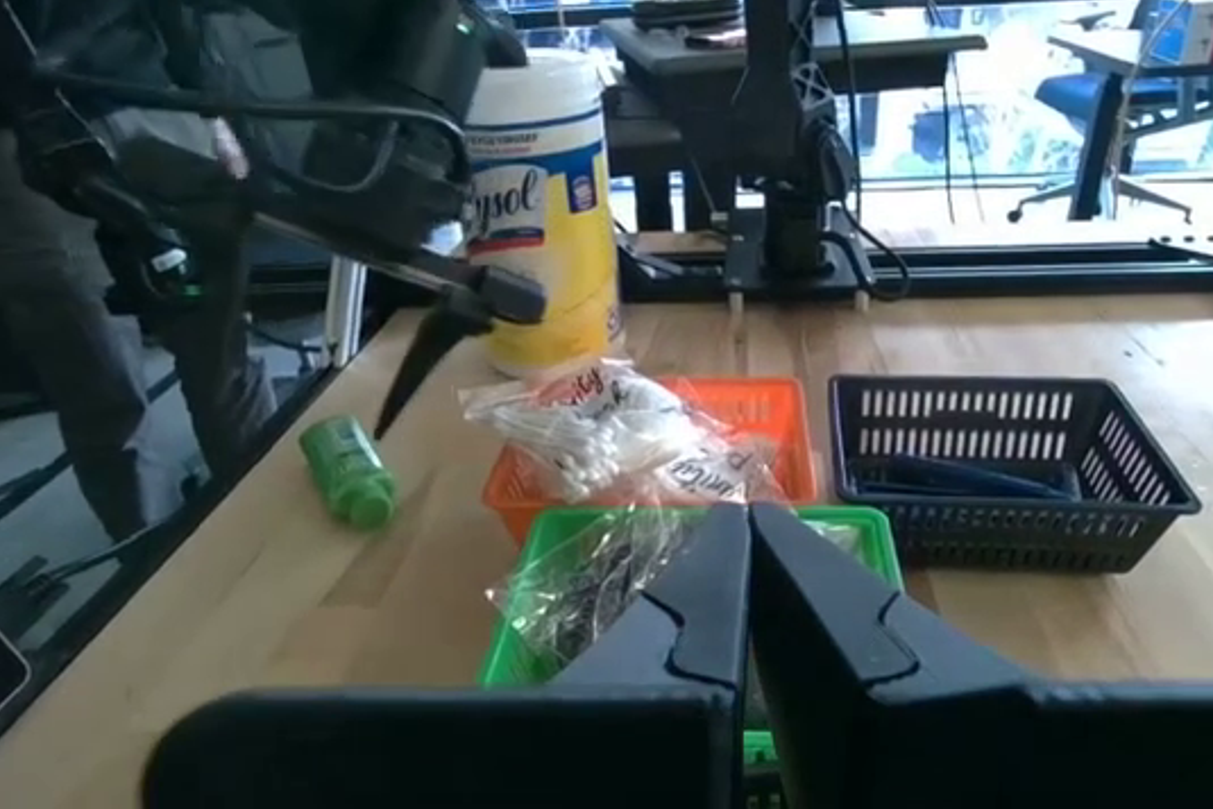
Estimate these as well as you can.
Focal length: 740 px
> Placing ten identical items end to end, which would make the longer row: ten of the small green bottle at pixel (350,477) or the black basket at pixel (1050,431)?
the black basket
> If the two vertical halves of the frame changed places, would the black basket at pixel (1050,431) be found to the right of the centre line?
no
